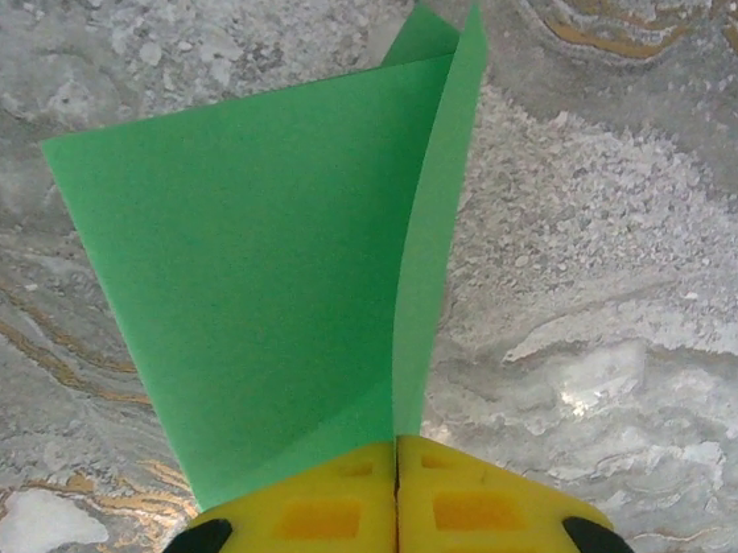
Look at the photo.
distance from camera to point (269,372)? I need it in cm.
11.3 cm
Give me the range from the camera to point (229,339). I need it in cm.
11.1 cm
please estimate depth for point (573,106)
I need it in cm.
11.2 cm
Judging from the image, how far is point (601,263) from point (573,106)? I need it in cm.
3.8 cm
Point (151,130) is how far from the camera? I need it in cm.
10.0 cm
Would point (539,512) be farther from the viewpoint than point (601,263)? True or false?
false
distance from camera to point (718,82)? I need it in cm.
11.6 cm
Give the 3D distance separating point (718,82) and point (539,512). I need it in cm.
11.0 cm
